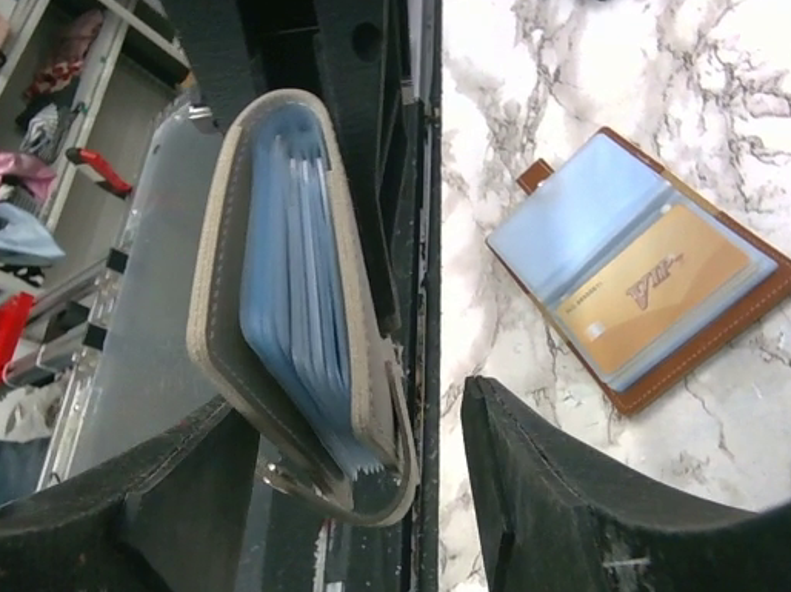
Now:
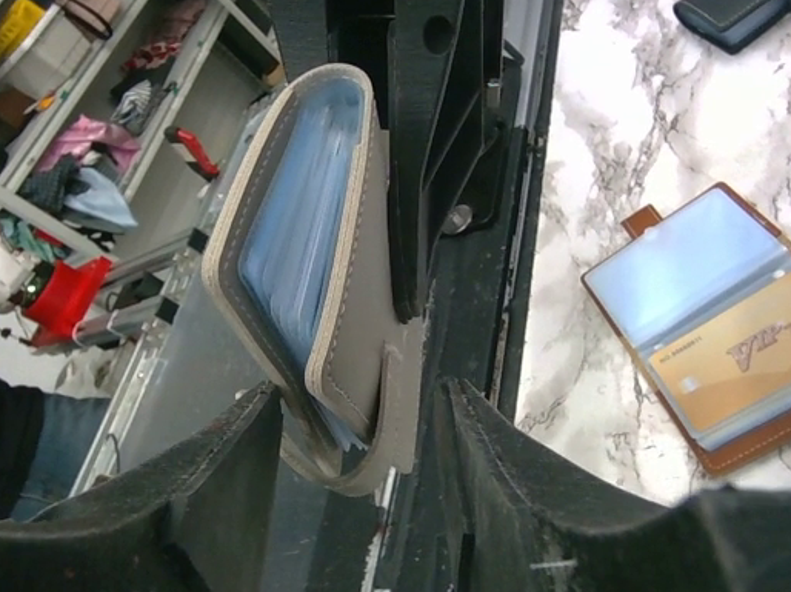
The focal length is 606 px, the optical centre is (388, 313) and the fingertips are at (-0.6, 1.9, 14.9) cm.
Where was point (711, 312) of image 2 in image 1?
[608, 256]
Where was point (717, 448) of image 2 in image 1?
[627, 388]
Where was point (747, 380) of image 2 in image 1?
[647, 317]
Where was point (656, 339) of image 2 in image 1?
[561, 290]
